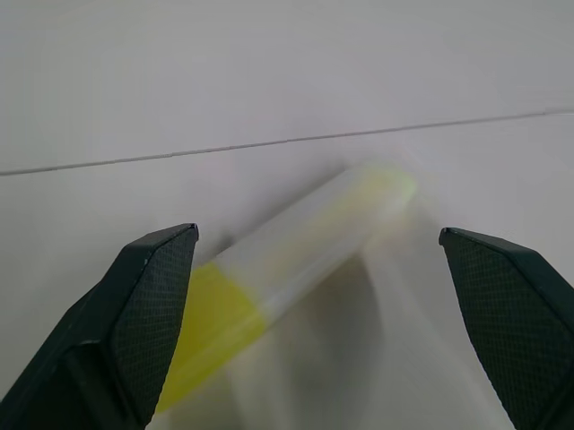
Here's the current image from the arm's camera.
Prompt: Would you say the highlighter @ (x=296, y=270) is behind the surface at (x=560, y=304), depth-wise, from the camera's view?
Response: yes

